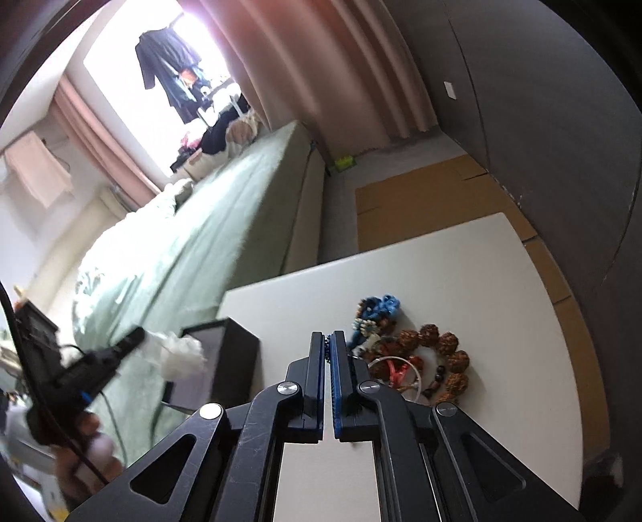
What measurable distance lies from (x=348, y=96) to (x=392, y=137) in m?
0.37

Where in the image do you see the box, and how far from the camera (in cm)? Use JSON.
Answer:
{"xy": [229, 353], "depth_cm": 24.2}

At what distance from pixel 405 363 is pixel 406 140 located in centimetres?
157.2

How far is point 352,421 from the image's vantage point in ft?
0.22

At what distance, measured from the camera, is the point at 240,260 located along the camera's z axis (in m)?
0.50

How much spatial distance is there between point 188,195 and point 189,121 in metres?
0.88

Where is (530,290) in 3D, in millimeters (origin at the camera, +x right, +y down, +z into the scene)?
(183, 12, 164)

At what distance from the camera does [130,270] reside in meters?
0.86

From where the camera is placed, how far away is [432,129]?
1.30 m

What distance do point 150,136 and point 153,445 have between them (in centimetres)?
221.1

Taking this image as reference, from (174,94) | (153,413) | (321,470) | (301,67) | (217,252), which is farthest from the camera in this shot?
(174,94)

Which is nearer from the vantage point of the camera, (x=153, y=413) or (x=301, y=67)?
(x=153, y=413)

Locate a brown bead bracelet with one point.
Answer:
(445, 353)

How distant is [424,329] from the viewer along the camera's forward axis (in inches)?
7.22

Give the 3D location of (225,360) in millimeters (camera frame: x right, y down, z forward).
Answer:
(-104, 88, 234)

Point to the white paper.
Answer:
[181,355]

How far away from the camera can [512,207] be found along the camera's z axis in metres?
0.69

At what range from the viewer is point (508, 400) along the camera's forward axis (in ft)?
0.42

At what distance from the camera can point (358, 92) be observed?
3.522ft

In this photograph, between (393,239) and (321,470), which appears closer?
(321,470)
